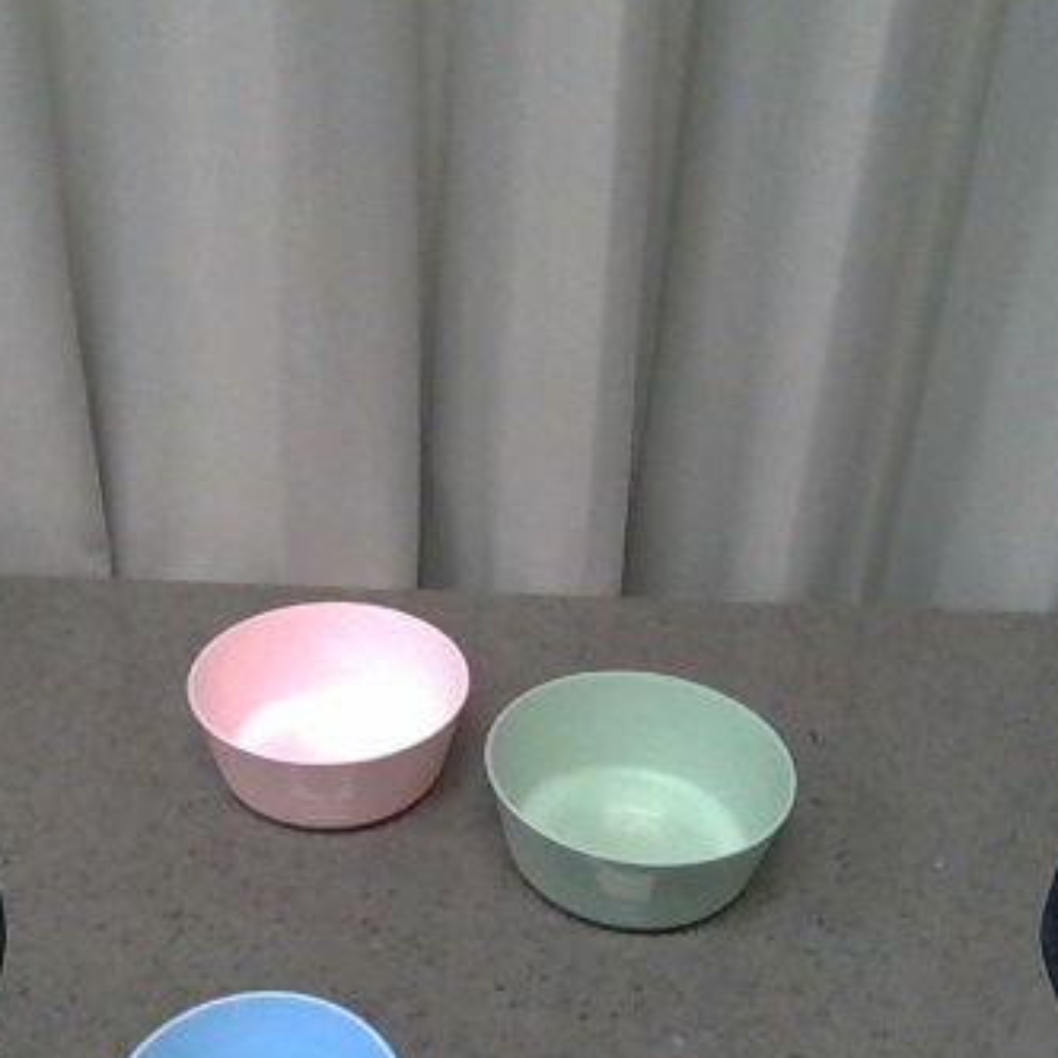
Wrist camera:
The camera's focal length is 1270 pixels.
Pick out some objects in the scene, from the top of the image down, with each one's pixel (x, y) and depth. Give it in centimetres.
- pink bowl: [333, 715], 59.9 cm
- green bowl: [645, 801], 54.5 cm

